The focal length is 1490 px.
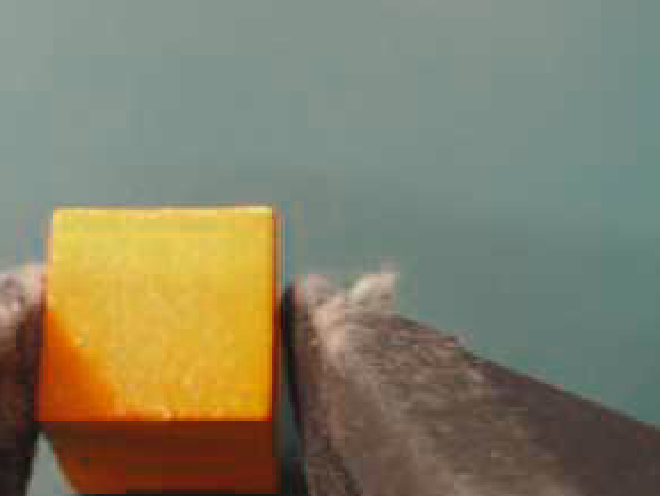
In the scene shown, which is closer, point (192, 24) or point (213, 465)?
point (213, 465)

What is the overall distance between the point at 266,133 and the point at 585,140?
4.0 centimetres

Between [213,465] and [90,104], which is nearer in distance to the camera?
[213,465]

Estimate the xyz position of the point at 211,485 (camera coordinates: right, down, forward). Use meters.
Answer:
(-0.013, 0.026, 0.165)

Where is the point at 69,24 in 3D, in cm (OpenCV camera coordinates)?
(-3.6, -3.1, 20.1)

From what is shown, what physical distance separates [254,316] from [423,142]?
0.139ft

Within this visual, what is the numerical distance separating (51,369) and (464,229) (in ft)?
0.185

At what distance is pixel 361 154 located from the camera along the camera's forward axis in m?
0.191

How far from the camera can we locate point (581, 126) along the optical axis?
0.192 metres

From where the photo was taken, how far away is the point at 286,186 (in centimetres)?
18.9

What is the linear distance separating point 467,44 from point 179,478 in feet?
0.230

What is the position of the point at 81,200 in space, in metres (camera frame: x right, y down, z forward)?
(-0.032, -0.006, 0.189)

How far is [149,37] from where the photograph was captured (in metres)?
0.200

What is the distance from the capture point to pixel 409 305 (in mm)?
181

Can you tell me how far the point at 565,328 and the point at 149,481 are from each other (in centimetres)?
5.3

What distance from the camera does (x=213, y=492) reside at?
17.1 centimetres

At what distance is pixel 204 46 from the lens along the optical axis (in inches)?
7.84

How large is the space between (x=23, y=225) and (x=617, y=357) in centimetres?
7.5

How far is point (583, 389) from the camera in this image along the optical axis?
0.176 meters

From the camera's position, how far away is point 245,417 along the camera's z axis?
0.517 ft
